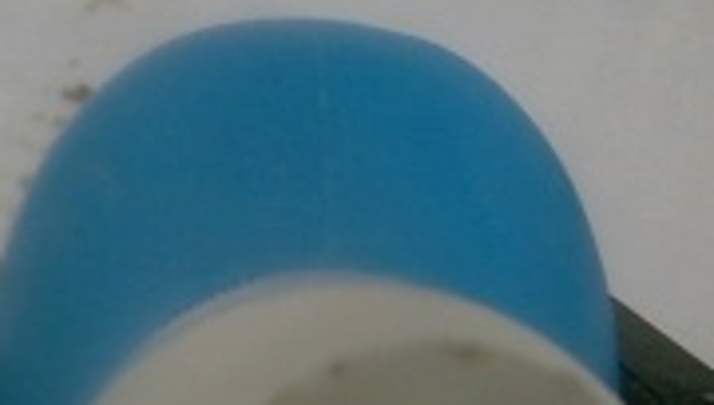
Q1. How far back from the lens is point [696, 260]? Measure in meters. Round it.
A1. It's about 0.32 m away.

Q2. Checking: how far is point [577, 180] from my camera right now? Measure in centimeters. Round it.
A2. Maybe 32 cm.

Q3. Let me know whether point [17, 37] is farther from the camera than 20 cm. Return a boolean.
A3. true

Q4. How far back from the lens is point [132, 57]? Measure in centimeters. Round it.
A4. It's 30 cm away.

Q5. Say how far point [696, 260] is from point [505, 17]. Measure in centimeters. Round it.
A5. ~11 cm

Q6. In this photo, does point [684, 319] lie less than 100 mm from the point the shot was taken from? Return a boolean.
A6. false

